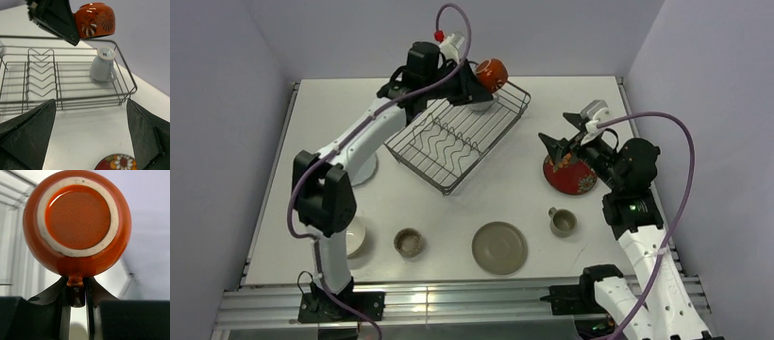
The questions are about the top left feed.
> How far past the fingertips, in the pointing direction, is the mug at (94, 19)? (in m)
Close to 0.182 metres.
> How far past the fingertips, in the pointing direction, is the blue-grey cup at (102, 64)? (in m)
Close to 0.310 metres.
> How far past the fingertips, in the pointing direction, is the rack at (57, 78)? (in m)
Close to 0.296 metres.
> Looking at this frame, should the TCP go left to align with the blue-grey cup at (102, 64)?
no
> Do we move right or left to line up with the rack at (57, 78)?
left
